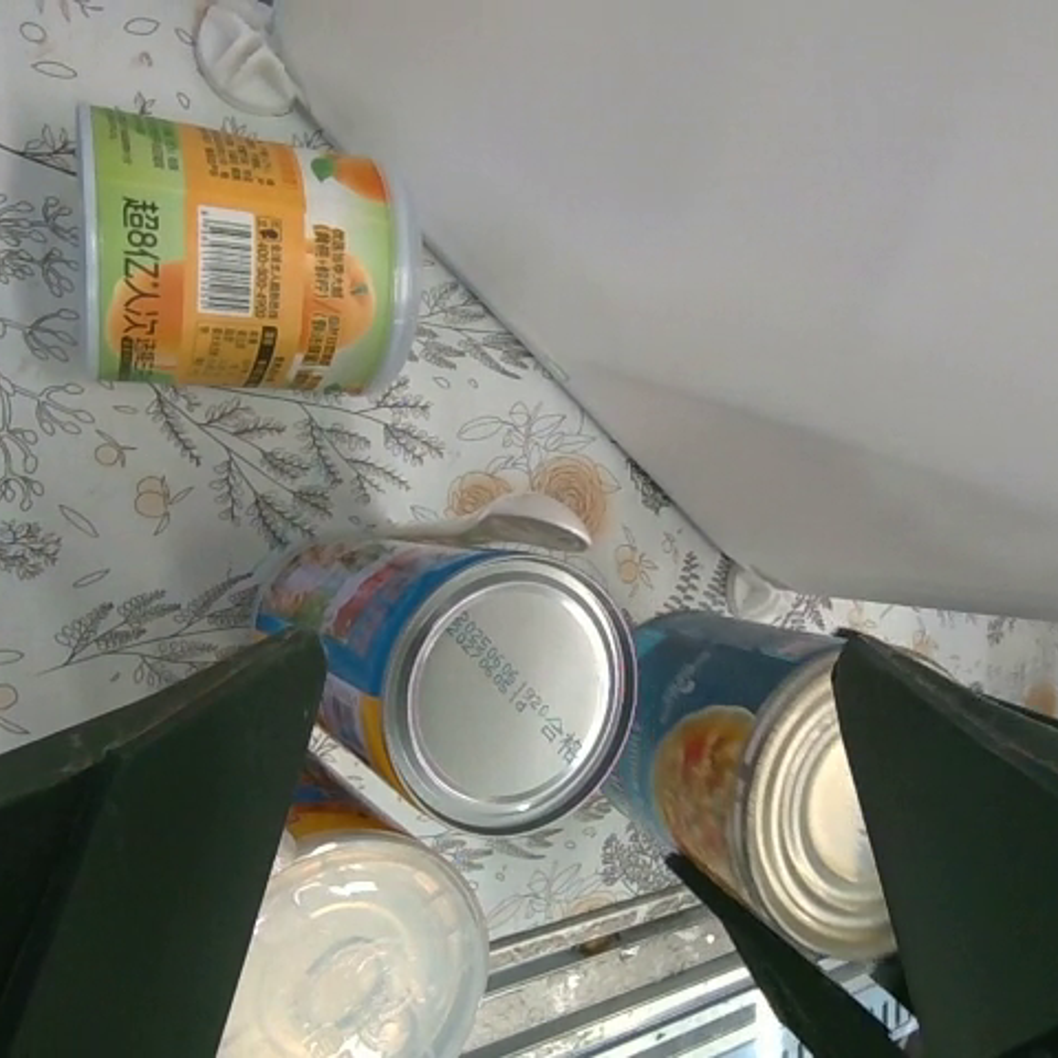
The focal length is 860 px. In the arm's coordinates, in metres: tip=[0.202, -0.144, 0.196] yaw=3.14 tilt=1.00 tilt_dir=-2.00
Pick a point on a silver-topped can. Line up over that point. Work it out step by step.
Silver-topped can: at (732, 770)
Spot straight below the gripper: (457, 624)
Error right in the image ~ 0.076 m
Error up in the image ~ -0.043 m
Image right, in the arm's axes = (cos(yaw), sin(yaw)) = (cos(3.14), sin(3.14)) = (-1.000, 0.002)
Image up, in the arm's axes = (-sin(yaw), cos(yaw)) = (-0.002, -1.000)
Move = error right * image right + error up * image up = 0.076 * (-1.000, 0.002) + (-0.043) * (-0.002, -1.000) = (-0.076, 0.043) m
Target = tip + move = (0.202, -0.144) + (-0.076, 0.043) = (0.126, -0.101) m
Distance to move = sqrt((-0.076)**2 + 0.043**2) = 0.087 m
Lined up before moving (within 0.02 m)? 0.087 >= 0.02, so no
